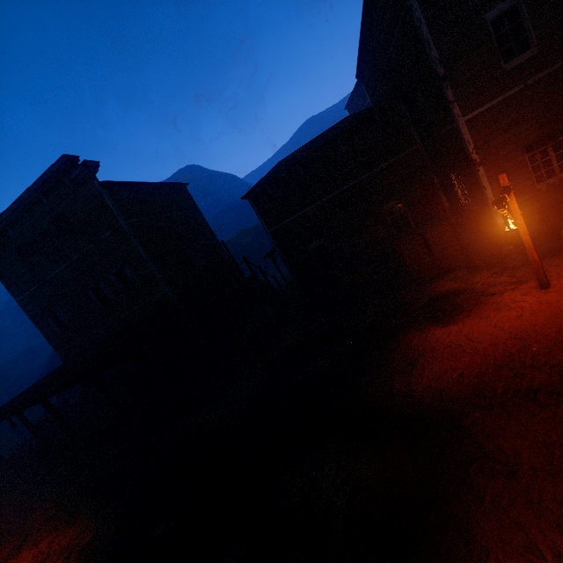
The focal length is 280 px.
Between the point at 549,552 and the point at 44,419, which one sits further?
the point at 44,419

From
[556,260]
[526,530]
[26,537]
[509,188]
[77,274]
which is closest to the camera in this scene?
[526,530]

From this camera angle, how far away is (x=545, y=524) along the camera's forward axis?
3.69 m

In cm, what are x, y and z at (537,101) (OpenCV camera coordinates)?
(796, -558, 873)

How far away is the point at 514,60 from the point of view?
8516 mm

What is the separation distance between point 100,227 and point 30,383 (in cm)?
4459

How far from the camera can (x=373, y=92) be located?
1797 cm

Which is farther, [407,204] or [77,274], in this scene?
[77,274]

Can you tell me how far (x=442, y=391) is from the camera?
6.38 m

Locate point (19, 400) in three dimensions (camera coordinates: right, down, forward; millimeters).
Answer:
(-13996, 6375, 15055)

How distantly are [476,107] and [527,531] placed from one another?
10.8 m

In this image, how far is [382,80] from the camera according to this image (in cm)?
1500

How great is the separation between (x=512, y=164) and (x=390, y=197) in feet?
15.0

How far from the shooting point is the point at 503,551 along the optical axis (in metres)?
3.68

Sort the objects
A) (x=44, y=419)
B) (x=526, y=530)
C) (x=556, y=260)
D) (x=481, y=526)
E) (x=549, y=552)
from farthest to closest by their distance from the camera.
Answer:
(x=44, y=419), (x=556, y=260), (x=481, y=526), (x=526, y=530), (x=549, y=552)

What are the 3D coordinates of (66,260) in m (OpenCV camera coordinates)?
(-11.99, -1.15, 15.70)

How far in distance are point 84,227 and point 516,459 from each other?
18299 mm

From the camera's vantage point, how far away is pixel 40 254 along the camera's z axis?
52.3 ft

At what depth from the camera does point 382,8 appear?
35.3ft

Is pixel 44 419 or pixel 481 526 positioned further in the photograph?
pixel 44 419

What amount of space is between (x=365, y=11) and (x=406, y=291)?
12229 mm

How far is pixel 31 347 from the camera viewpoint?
2095 inches

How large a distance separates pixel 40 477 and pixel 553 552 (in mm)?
20392
